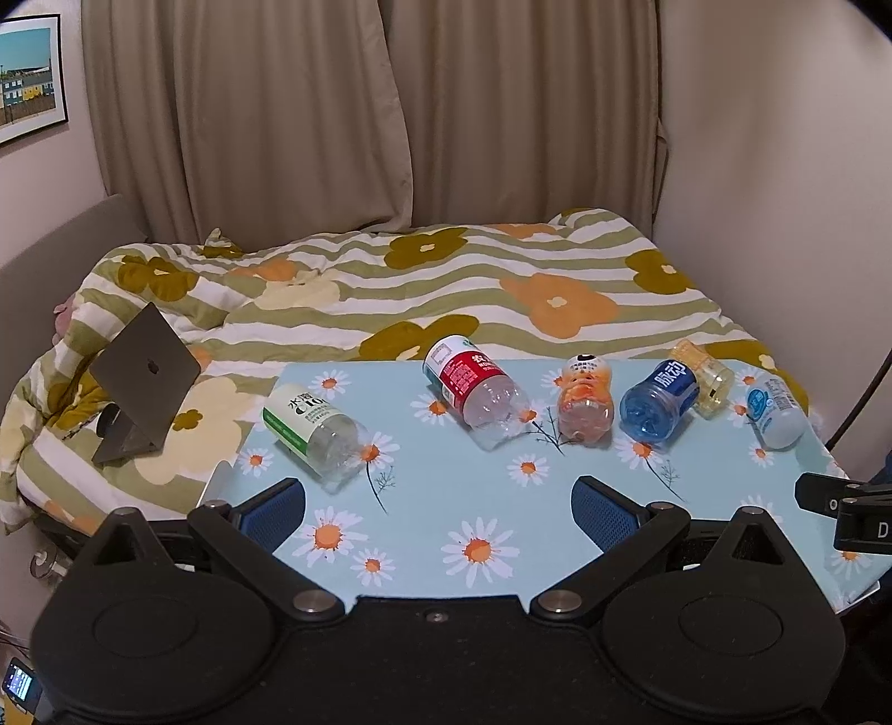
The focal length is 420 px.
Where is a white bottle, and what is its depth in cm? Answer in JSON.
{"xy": [475, 386], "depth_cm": 40.3}
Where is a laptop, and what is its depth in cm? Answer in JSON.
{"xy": [146, 371], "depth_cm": 68.6}
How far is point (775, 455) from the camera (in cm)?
36.2
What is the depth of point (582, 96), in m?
1.18
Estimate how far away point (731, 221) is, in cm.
91.8
